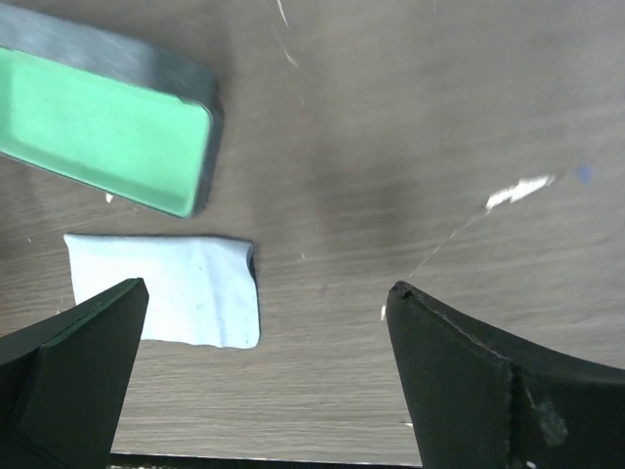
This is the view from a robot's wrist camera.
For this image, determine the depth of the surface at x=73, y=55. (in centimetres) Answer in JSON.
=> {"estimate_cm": 15.6}
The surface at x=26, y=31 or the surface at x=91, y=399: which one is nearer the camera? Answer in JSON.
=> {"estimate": "surface at x=91, y=399"}
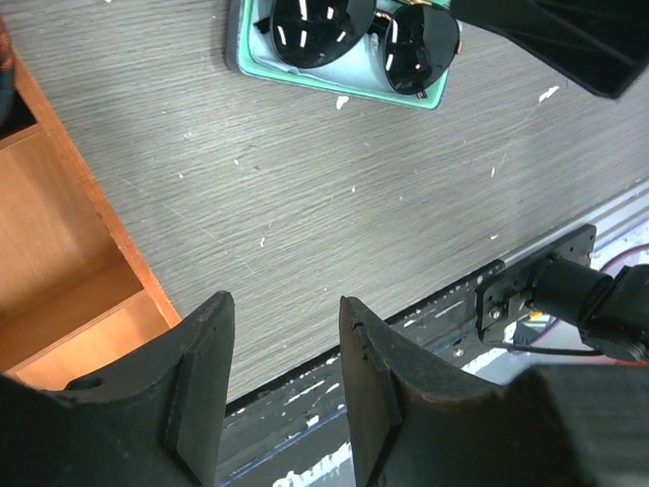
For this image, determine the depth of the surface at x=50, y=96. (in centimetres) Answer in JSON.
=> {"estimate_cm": 19.6}
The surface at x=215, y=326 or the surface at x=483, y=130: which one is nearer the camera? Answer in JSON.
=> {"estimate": "surface at x=215, y=326"}
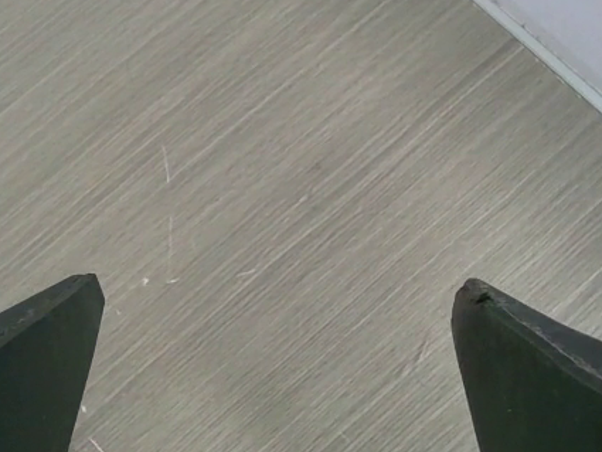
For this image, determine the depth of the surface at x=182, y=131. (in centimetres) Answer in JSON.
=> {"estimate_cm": 42.0}
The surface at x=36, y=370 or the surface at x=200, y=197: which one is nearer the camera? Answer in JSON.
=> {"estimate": "surface at x=36, y=370"}
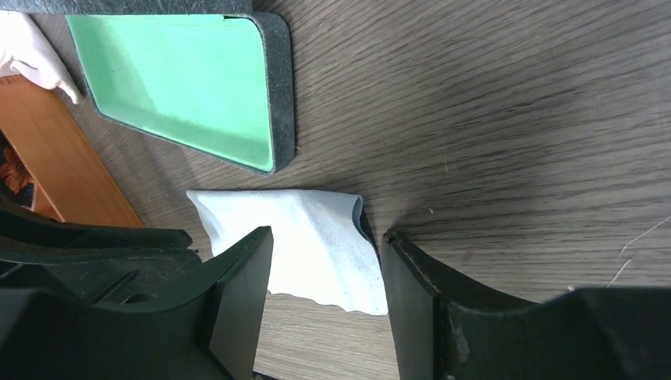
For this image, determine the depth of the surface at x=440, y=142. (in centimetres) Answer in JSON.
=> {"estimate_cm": 11.9}
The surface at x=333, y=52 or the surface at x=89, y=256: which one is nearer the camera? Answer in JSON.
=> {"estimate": "surface at x=333, y=52"}
